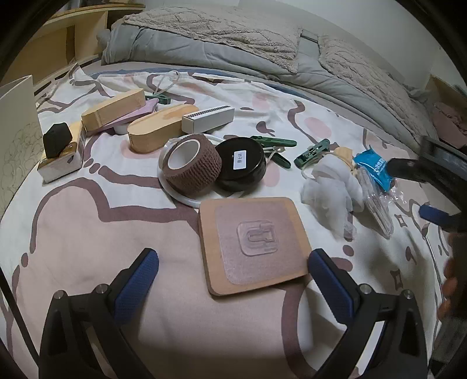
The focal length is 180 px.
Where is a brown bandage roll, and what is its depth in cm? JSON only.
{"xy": [192, 165], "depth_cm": 11.4}
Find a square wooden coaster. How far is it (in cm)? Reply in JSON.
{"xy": [255, 244], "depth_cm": 10.7}
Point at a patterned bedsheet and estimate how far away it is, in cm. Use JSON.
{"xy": [234, 333], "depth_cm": 8.0}
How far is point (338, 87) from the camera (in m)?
0.478
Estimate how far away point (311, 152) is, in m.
0.182
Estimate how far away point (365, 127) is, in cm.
43.0
